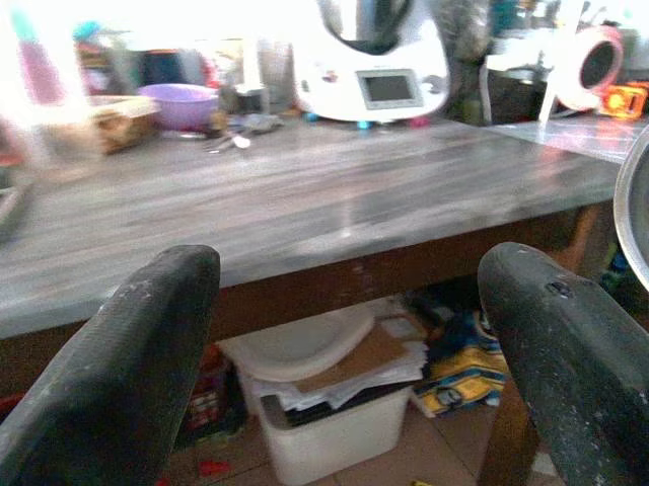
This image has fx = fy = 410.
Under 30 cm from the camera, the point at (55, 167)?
no
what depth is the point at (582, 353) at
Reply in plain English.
The point at (582, 353) sits 6.3 cm from the camera.
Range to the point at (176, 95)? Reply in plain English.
The point at (176, 95) appears at a camera distance of 77.0 cm.
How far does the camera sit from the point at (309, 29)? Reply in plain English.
Relative to the camera, the point at (309, 29) sits at a depth of 74.3 cm.
